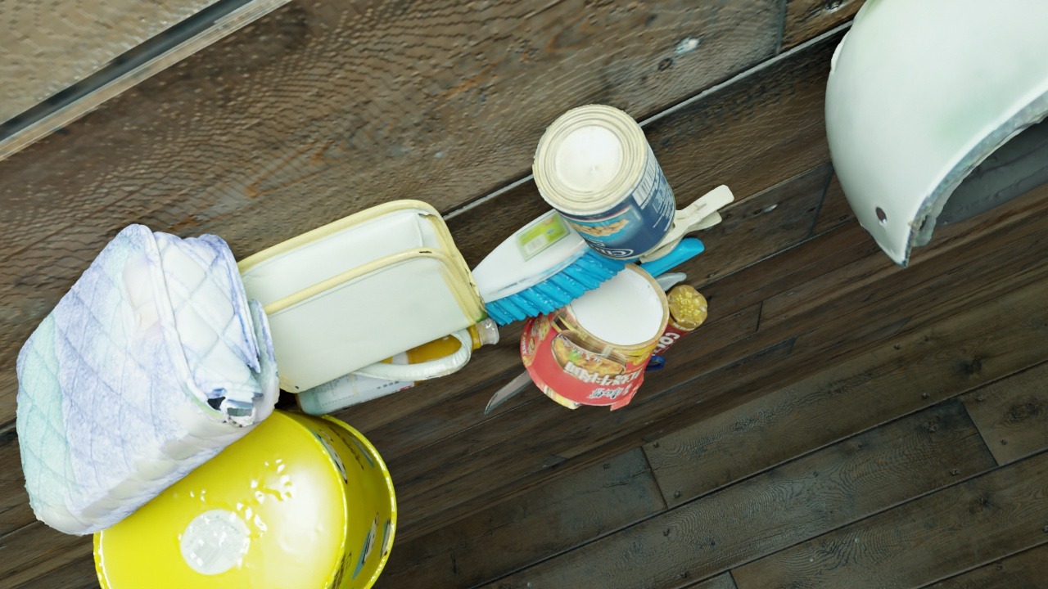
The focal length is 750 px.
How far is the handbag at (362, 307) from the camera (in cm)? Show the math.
Endpoints: (270, 331), (463, 258)
Actual span ≈ 15.3 cm
Span in pixels = sqrt((463 - 270)^2 + (331 - 258)^2) = 206 px
Distance = focal length * actual span / span in pixels = 750 * 15.3 / 206 = 55.7 cm
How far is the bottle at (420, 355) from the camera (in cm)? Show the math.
Endpoints: (301, 411), (498, 333)
Actual span ≈ 19.3 cm
Span in pixels = sqrt((498 - 301)^2 + (411 - 333)^2) = 212 px
Distance = focal length * actual span / span in pixels = 750 * 19.3 / 212 = 68.3 cm
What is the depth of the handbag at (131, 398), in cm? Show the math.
Endpoints: (127, 225), (127, 515)
Actual span ≈ 17.8 cm
Span in pixels = 515 - 225 = 290 px
Distance = focal length * actual span / span in pixels = 750 * 17.8 / 290 = 46.0 cm
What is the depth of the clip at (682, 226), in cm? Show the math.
Endpoints: (639, 256), (734, 199)
Actual span ≈ 10.3 cm
Span in pixels = sqrt((734 - 639)^2 + (256 - 199)^2) = 111 px
Distance = focal length * actual span / span in pixels = 750 * 10.3 / 111 = 69.6 cm
